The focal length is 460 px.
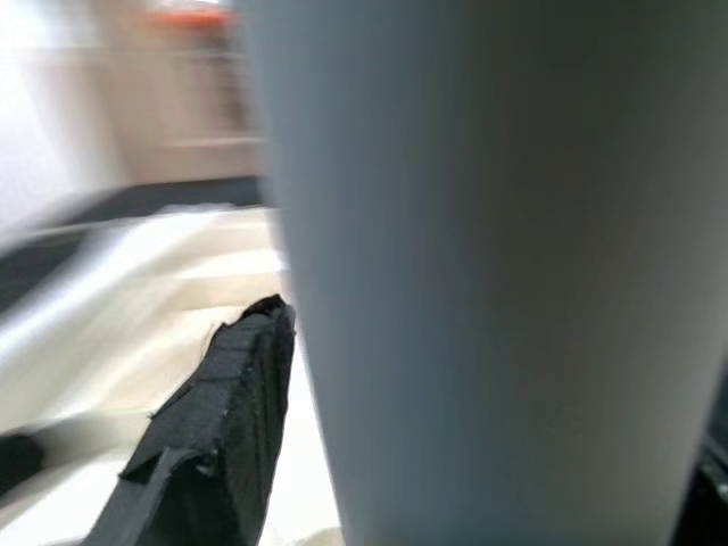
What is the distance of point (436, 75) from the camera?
0.040 metres

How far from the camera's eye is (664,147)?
41 millimetres

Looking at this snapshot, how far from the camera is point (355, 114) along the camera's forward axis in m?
0.044

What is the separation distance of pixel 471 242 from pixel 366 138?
0.014m

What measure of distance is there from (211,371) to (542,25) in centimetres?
6.2

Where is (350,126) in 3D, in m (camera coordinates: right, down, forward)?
(-0.001, -0.014, 0.045)

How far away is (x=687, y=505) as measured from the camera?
0.205 feet

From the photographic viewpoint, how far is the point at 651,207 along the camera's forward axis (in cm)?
4.4

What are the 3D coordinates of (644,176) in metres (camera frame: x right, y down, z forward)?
(0.026, -0.009, 0.042)

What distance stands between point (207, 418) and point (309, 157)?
0.039m

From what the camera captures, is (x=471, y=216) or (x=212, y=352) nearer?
(x=471, y=216)

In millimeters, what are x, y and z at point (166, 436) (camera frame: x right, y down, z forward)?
(-27, 22, 62)

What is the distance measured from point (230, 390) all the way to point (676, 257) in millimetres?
58

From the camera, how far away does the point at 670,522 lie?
0.063m

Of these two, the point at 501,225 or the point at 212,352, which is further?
the point at 212,352

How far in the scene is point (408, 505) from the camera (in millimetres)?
62

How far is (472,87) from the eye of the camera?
40mm

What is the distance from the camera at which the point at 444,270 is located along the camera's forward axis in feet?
0.156

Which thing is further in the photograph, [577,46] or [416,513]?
[416,513]

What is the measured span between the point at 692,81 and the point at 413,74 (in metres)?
0.024
